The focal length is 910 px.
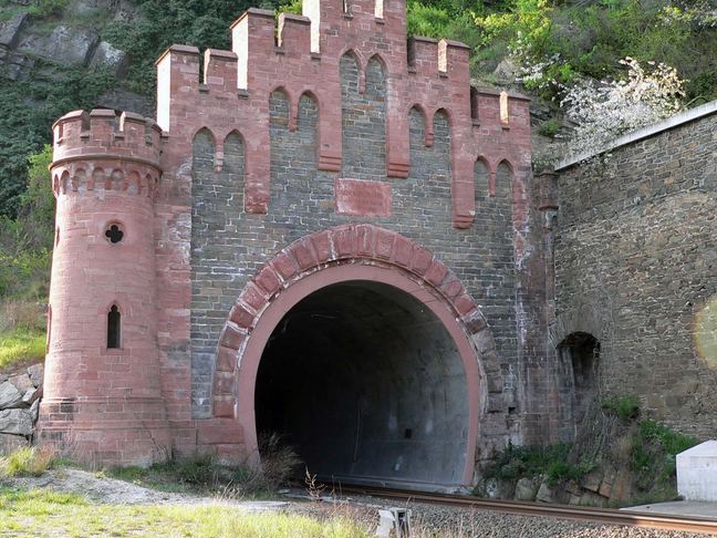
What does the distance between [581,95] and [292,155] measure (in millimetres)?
10608

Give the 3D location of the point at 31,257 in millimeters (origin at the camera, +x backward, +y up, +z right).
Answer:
(-24232, 310, -8733)

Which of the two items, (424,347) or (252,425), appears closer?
(252,425)

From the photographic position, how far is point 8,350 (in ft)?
55.8

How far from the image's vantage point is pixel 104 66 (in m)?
41.1

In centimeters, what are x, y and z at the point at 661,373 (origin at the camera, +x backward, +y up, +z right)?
(-1646, -186, 539)

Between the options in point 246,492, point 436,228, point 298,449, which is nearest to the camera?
point 246,492

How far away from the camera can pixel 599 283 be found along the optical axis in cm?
1806

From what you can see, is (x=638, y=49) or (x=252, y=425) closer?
(x=252, y=425)

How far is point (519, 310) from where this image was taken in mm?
18998

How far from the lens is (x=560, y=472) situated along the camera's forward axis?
55.6 ft

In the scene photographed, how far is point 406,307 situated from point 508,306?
2.10m

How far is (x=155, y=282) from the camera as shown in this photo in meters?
15.8

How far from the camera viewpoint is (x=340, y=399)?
23.8 meters

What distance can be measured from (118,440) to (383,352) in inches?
310

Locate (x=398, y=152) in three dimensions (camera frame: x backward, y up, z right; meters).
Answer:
(-18.21, 2.32, 0.80)

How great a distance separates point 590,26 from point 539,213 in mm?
12626

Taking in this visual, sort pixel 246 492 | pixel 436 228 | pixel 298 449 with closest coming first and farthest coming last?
pixel 246 492, pixel 436 228, pixel 298 449

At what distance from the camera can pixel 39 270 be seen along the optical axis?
2267 centimetres

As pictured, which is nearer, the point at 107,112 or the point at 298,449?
the point at 107,112

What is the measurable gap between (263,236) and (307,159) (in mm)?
1793

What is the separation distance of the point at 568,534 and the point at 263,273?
8.29m

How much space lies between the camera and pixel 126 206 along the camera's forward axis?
15551mm
